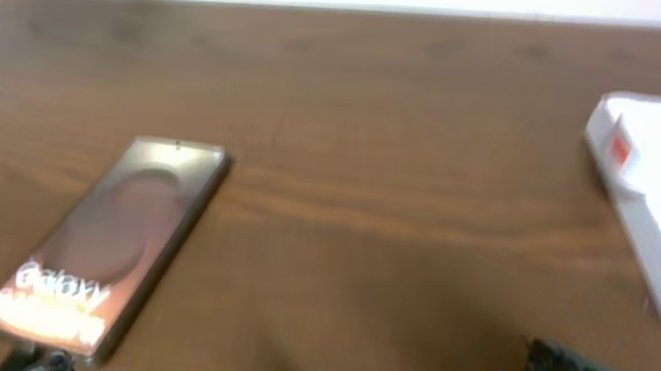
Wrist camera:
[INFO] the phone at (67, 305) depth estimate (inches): 9
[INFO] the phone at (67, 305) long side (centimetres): 16
